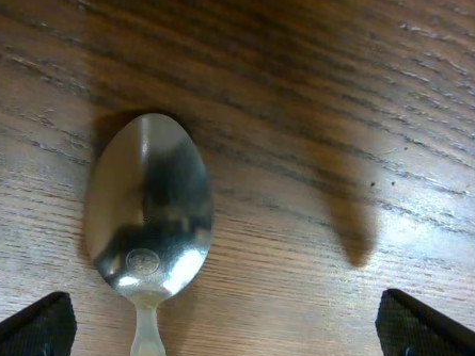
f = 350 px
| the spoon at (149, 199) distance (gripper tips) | 4.2 cm |
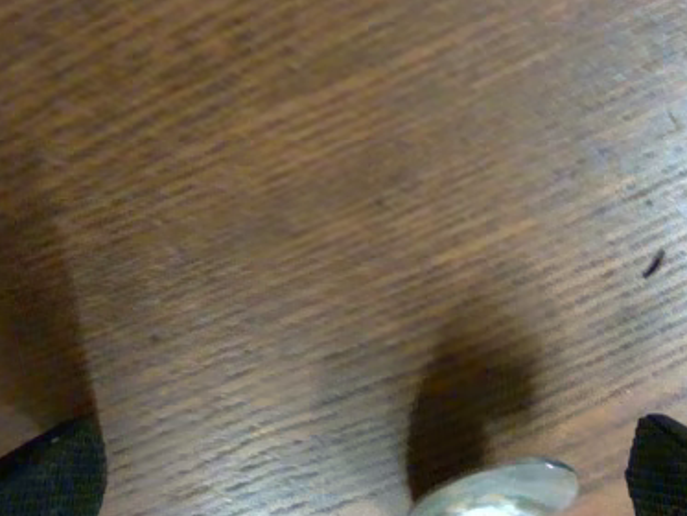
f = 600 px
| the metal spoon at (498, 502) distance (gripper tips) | 2.9 cm |
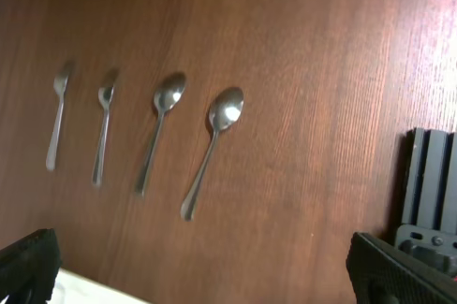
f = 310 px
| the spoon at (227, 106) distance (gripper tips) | 32.7 cm |
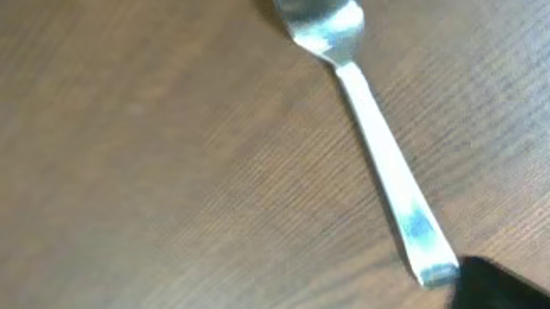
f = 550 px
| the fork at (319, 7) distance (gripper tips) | 14.7 cm |
